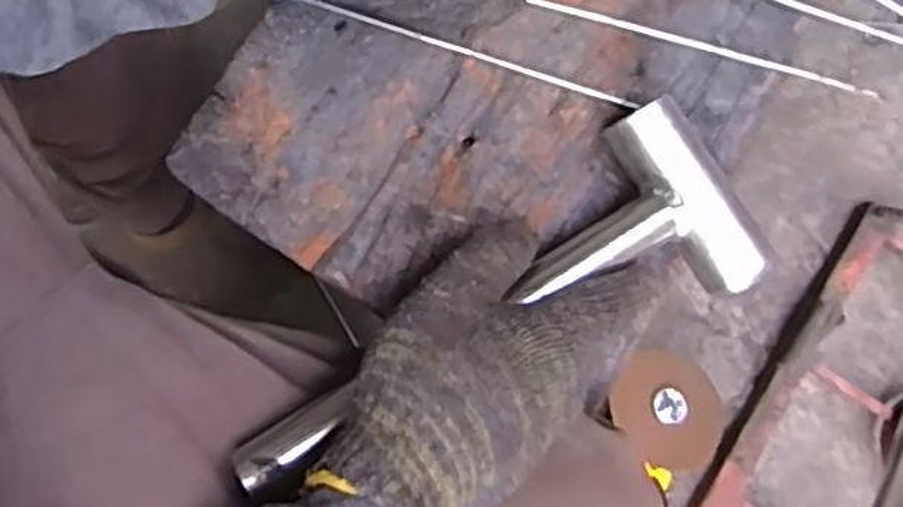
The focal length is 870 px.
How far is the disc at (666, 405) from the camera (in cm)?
73.7
